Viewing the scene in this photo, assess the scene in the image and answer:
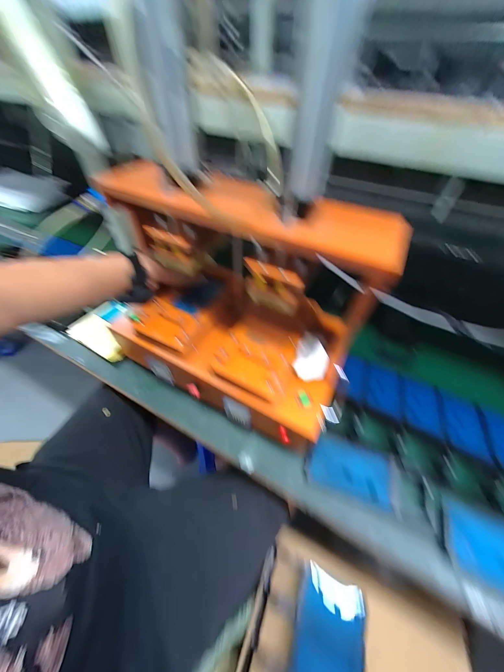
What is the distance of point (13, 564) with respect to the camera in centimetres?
23.5

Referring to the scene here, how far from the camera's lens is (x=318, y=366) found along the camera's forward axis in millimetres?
399

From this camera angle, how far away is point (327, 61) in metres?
0.201

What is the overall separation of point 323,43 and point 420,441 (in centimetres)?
57.6

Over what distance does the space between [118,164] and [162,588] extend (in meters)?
0.652

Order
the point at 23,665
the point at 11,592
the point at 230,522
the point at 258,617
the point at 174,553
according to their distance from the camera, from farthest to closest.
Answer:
1. the point at 258,617
2. the point at 230,522
3. the point at 174,553
4. the point at 11,592
5. the point at 23,665

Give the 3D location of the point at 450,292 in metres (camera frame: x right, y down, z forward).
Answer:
(0.956, -0.212, 1.113)

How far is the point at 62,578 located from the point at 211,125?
65.7cm

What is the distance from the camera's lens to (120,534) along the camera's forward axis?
1.207 feet

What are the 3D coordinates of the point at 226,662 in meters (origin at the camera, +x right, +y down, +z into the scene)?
(-0.053, 0.676, 0.478)

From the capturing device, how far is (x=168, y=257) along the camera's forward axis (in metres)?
0.380

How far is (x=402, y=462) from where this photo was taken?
1.336 ft

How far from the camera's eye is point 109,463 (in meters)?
0.459

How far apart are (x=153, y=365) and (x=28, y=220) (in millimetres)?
1226

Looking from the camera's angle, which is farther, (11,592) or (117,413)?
(117,413)

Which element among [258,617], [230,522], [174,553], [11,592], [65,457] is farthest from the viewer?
[258,617]

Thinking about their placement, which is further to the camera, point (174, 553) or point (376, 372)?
point (376, 372)

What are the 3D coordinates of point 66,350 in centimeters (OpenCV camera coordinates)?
(-46.5, 3.6, 57.9)

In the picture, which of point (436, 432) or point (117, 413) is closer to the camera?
point (436, 432)

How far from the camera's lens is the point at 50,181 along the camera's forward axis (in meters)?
1.071

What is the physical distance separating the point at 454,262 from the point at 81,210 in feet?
4.530

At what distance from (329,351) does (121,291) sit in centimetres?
40.3

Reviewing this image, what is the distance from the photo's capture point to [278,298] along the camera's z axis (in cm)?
32.1
